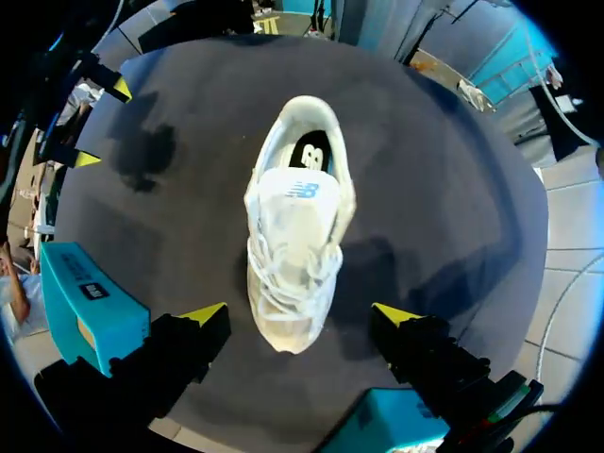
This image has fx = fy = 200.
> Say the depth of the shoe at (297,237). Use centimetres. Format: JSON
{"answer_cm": 17.3}
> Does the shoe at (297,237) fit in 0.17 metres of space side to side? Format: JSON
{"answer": true}
